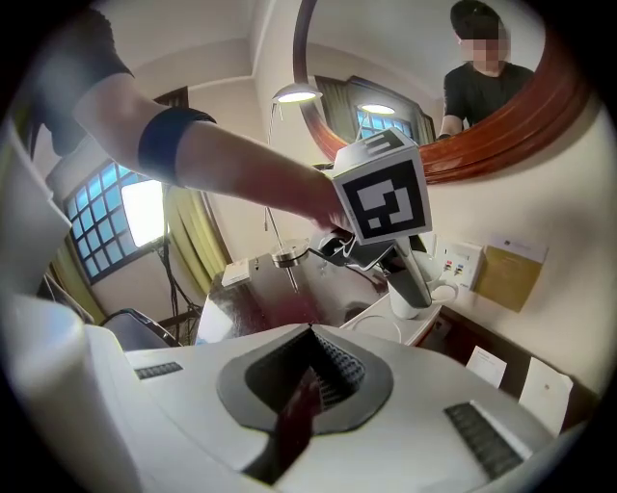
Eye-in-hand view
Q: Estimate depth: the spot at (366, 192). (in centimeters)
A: 9.8 cm
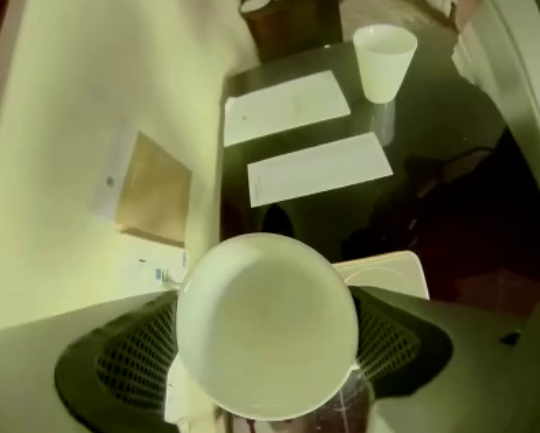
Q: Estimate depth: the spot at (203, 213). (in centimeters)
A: 27.8 cm
